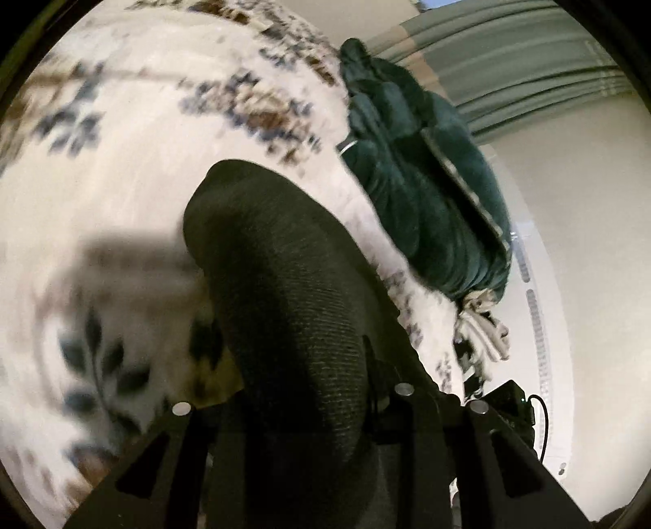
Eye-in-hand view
Question: Which object has the greater depth, the point at (449, 220) or the point at (160, 263)? Answer in JSON.
Answer: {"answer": "point at (449, 220)"}

Question: distance from camera to the point at (380, 161) (inches)? A rough figure will do. Answer in JSON.
Answer: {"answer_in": 17}

Question: Work out how far the point at (450, 172) is from the camera's viewpoint. Report lengths in inches. A rough figure will do. Answer in JSON.
Answer: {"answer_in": 15}

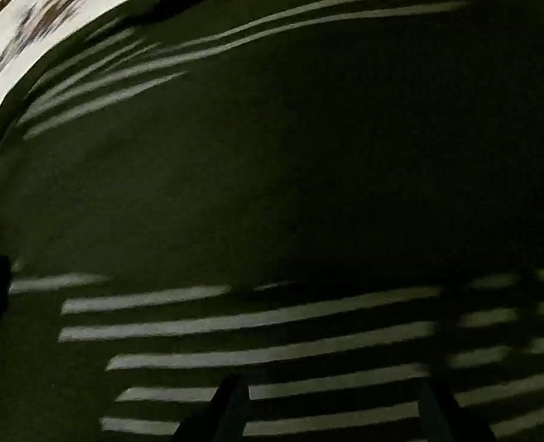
Question: Which object has the greater depth, the point at (185, 110) or the point at (510, 196)? Answer in JSON.
Answer: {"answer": "point at (185, 110)"}

Question: distance from camera to the point at (135, 177) (inches)? A rough figure will do. Answer in JSON.
Answer: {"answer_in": 7}

Question: Work out how far the point at (513, 184) is from the camera's viewpoint. Report lengths in inches. A rough figure will do. Answer in JSON.
Answer: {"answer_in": 5}

